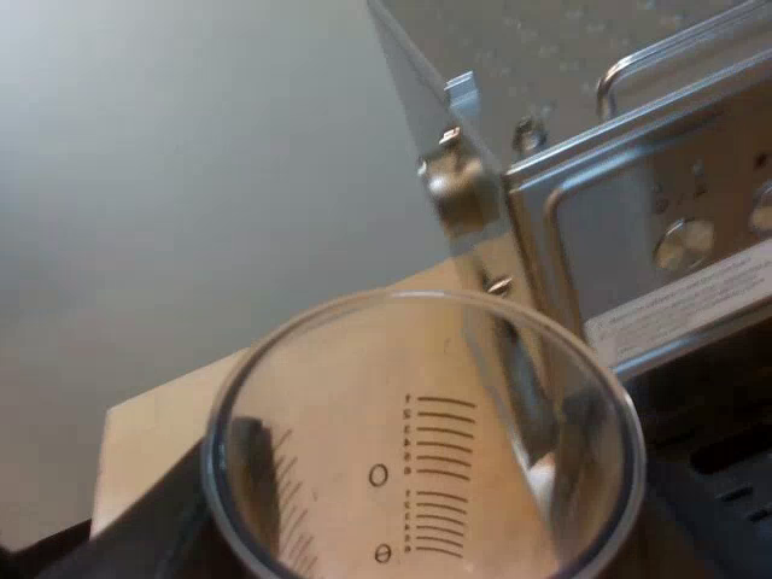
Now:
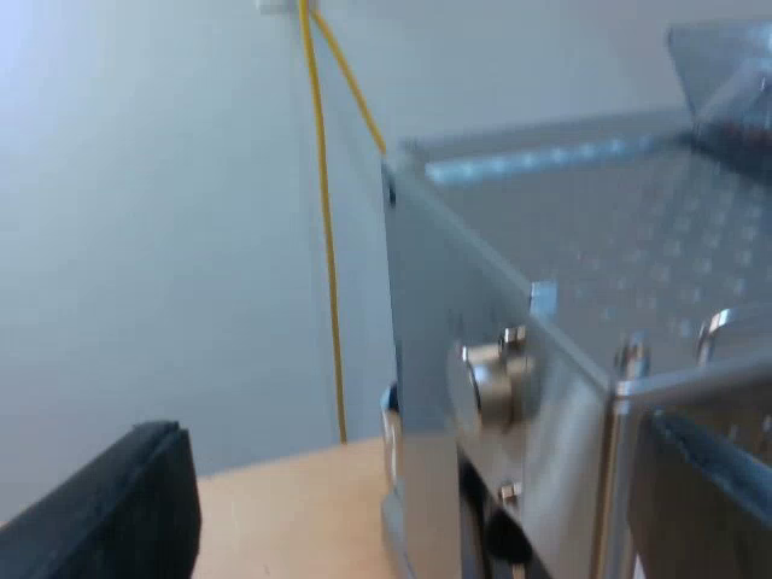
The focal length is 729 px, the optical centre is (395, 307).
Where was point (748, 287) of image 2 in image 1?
[681, 16]
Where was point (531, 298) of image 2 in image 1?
[449, 94]
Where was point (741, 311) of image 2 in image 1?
[647, 50]
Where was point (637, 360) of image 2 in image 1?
[532, 135]
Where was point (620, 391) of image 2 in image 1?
[511, 172]
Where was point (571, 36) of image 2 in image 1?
out of view
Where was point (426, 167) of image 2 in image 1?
out of view
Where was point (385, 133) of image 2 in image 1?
out of view
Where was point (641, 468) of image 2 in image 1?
on the gripper
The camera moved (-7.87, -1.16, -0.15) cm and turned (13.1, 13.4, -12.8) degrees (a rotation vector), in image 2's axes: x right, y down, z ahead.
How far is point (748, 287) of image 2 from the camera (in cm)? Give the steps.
In image 1: (681, 16)
Lens distortion: small
Corrected for the turn = (681, 16) rotated by (-13.1, -13.4, 12.8) degrees = (522, 251)
Disparity in x = 522 - 748 = -226 px
Pixels from centre = 522 - 395 = 127 px
Depth = (focal length * move right - pixels from centre * move ahead) / disparity = (729 * (-7.87) - 127 * (-0.15)) / (-226) = (-5737.23 - (-19.05)) / (-226) = -5718.18 / (-226) = 25.3 cm
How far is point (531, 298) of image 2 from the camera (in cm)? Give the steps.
In image 1: (449, 94)
Lens distortion: small
Corrected for the turn = (449, 94) rotated by (-13.1, -13.4, 12.8) degrees = (306, 263)
Disparity in x = 306 - 531 = -225 px
Pixels from centre = 306 - 395 = -89 px
Depth = (focal length * move right - pixels from centre * move ahead) / disparity = (729 * (-7.87) - (-89) * (-0.15)) / (-225) = (-5737.23 - 13.35) / (-225) = -5750.58 / (-225) = 25.6 cm
